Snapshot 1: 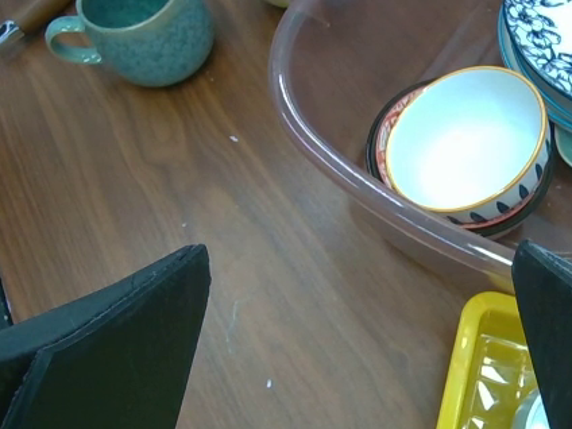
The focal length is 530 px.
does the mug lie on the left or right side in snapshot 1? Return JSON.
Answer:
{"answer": "left"}
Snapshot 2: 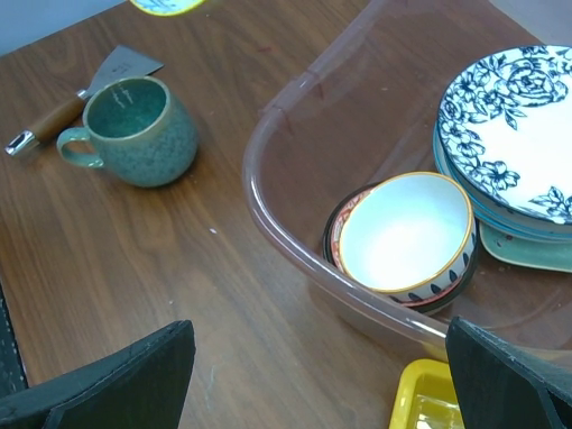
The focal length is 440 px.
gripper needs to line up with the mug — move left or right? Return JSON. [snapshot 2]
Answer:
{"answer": "left"}
